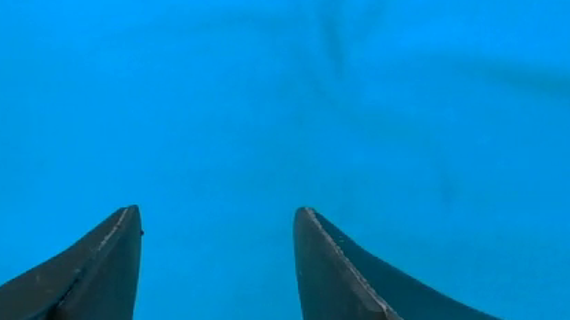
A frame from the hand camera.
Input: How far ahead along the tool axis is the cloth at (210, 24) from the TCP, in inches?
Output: Something like 6.6 in.
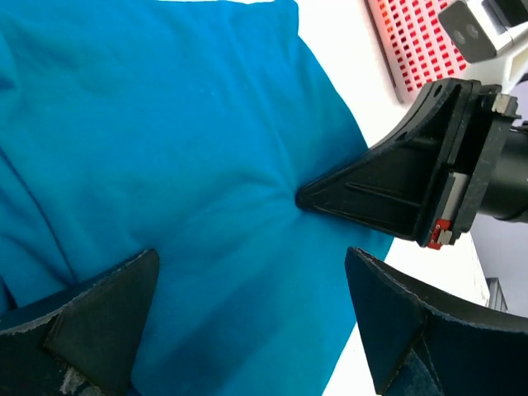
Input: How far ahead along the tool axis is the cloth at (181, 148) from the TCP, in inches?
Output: Something like 2.1 in.
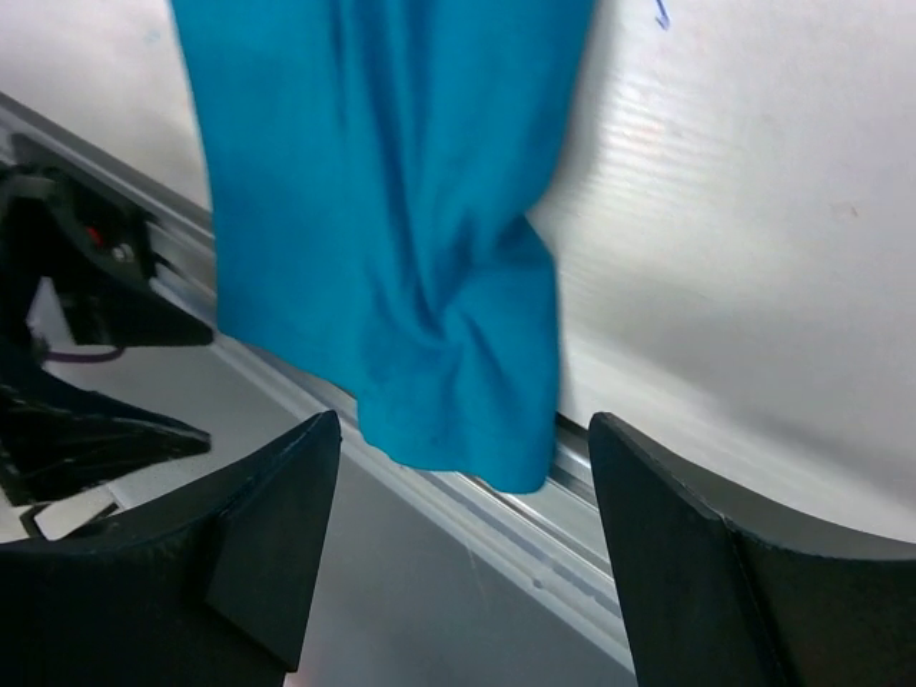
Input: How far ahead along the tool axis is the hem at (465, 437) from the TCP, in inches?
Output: Something like 1.4 in.
